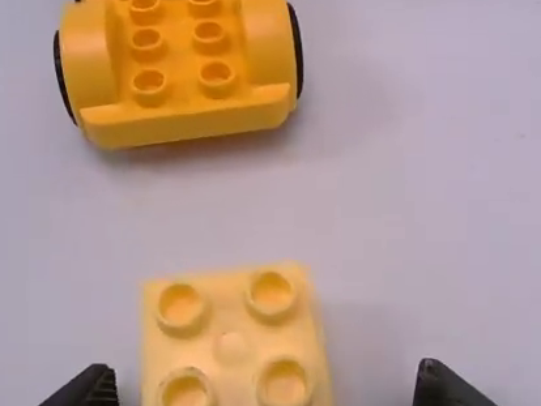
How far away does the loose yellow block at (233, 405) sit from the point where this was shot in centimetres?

8.2

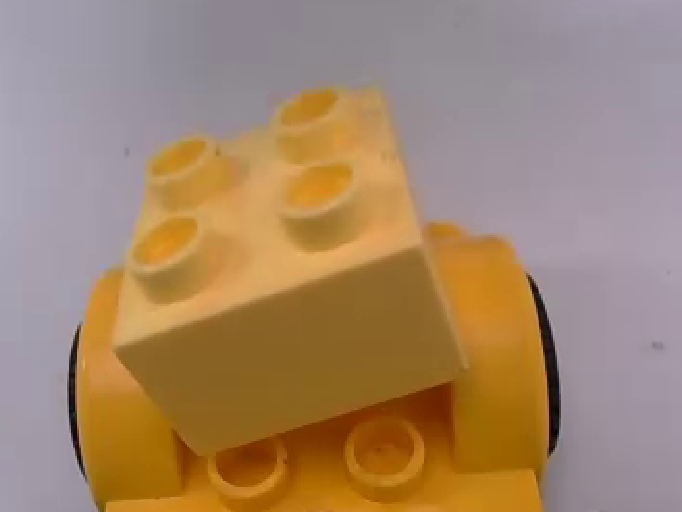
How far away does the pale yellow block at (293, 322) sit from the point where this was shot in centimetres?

7.5

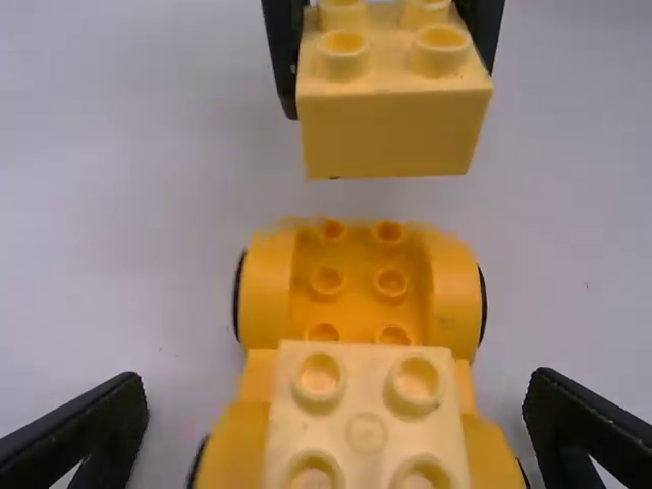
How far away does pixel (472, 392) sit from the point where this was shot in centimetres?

8.5

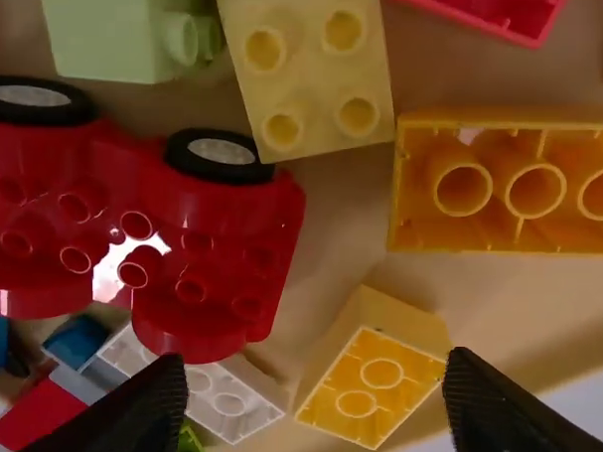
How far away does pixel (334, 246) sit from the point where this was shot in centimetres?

12.5

